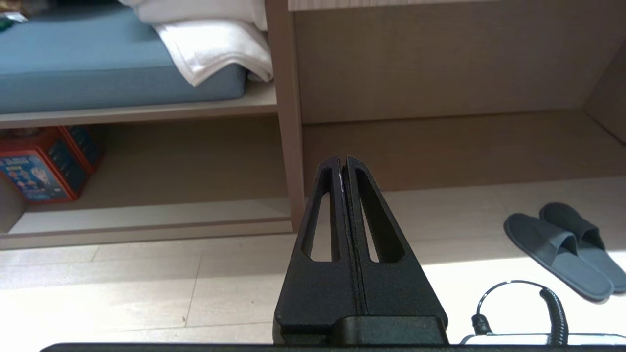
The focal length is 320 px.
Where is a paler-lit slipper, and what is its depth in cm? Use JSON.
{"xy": [557, 213], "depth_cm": 89.9}
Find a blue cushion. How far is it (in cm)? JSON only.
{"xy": [85, 60], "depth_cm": 59.6}
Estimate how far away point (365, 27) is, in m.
1.037
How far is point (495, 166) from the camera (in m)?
1.087
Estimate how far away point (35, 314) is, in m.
0.773
